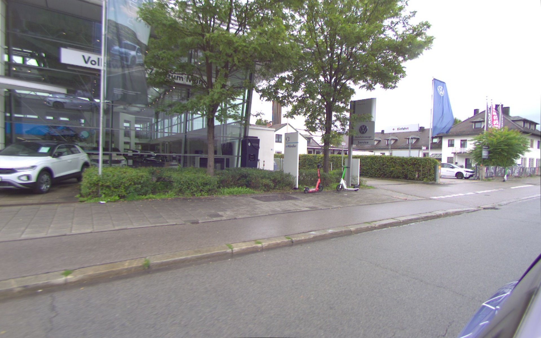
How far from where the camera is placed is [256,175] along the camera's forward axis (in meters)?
11.6

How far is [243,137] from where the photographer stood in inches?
666

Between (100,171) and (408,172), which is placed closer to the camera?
(100,171)

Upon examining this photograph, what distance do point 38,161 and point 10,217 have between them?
303cm

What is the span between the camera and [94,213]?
6.66 m

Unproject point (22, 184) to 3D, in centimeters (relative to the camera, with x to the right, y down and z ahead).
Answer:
(-684, 51, 782)

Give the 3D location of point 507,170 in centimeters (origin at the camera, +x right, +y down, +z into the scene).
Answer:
(2358, 46, 2741)

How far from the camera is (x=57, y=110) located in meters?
33.8

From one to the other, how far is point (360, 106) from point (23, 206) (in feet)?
47.8

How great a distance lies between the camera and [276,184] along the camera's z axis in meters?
12.4

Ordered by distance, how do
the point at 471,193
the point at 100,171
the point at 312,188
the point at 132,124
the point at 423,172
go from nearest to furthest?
the point at 100,171, the point at 312,188, the point at 471,193, the point at 423,172, the point at 132,124

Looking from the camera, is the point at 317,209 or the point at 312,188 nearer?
the point at 317,209

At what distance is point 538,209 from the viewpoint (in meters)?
10.1

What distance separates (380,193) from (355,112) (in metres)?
3.90

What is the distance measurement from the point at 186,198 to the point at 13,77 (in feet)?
20.8

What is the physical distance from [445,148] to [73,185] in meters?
58.4

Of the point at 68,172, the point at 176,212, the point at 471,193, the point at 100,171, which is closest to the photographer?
the point at 176,212

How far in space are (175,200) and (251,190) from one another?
318 centimetres

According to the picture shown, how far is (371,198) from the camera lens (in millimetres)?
11054

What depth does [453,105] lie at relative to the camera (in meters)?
19.3

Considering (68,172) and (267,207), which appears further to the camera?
(68,172)

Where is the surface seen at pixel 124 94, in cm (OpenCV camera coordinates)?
(-449, -217, 879)

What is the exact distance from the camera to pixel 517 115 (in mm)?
46397
